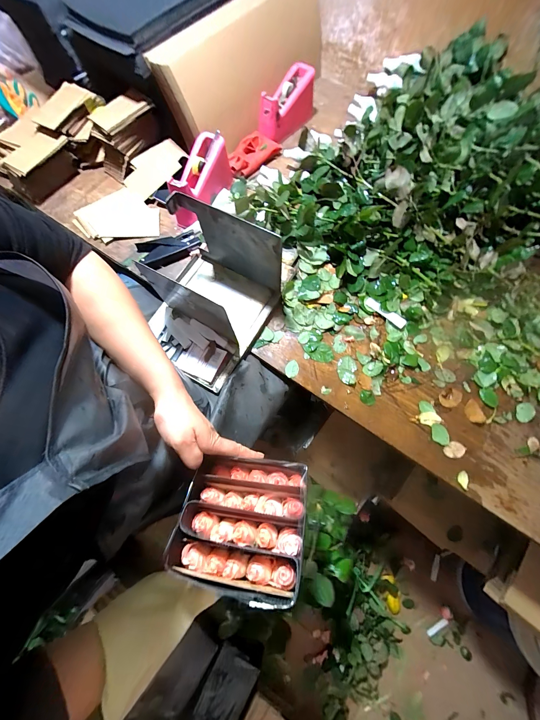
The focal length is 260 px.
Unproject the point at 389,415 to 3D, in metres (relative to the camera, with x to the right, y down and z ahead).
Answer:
(0.227, 0.106, 0.503)

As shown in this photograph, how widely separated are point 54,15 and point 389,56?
0.821 m

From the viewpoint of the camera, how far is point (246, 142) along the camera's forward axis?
0.728 meters

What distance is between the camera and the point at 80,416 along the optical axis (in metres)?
0.208

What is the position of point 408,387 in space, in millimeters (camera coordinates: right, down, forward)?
(273, 54, 523)

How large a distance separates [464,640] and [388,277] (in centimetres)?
137.6

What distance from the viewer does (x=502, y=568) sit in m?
0.624

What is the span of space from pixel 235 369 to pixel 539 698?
1.571 m

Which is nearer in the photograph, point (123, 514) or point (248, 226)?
point (123, 514)

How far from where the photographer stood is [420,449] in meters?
0.483

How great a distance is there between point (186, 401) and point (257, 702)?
1236mm

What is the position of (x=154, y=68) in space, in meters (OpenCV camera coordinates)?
(-0.263, -0.663, 0.603)

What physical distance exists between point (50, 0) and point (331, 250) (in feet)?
2.794

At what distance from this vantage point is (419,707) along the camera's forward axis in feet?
3.044

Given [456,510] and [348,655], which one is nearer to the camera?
[456,510]

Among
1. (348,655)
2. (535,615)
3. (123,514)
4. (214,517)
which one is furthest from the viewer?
(348,655)

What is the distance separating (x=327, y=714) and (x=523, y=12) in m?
1.997

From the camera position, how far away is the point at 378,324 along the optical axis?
1.854ft

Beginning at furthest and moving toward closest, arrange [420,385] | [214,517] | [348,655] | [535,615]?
[348,655] → [535,615] → [420,385] → [214,517]

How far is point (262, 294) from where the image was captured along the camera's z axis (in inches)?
22.79

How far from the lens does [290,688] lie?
92.3cm

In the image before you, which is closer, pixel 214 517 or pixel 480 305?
pixel 214 517

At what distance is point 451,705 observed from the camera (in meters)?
0.925
